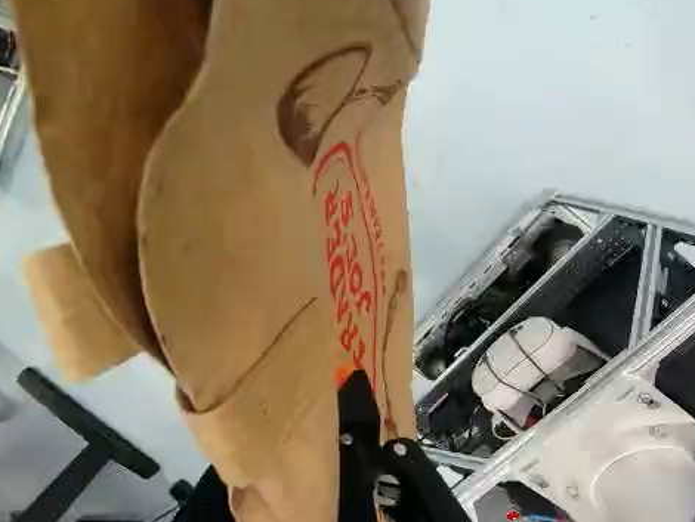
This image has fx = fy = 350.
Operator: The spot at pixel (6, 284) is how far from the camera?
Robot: approx. 1027 mm
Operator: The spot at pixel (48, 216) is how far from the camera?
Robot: approx. 965 mm
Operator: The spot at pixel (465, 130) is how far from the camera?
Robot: approx. 886 mm
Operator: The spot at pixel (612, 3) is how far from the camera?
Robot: approx. 806 mm
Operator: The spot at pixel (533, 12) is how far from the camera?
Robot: approx. 820 mm
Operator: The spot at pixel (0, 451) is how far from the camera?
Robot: approx. 1242 mm
